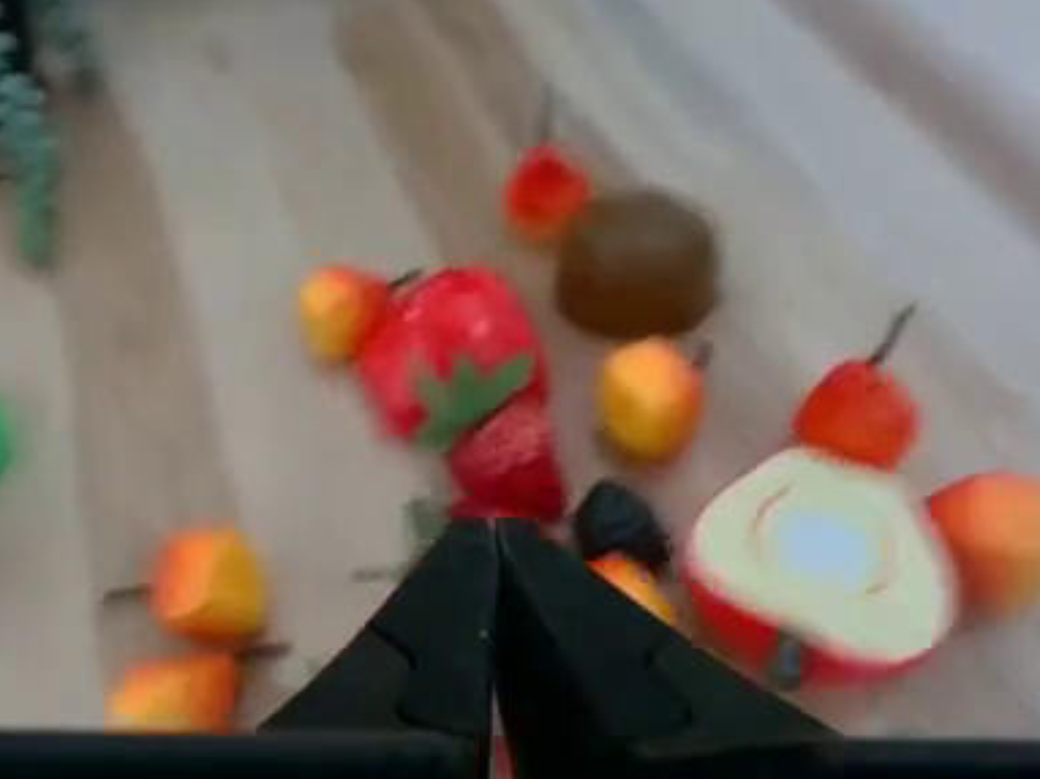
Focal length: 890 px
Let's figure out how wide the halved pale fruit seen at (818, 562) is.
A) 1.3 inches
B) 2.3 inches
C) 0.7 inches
B
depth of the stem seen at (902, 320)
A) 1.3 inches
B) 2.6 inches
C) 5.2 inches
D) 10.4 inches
D
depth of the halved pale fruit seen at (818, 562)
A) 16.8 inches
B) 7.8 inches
B
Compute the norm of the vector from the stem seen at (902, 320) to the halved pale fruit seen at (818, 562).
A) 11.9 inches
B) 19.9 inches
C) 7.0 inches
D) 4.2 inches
D
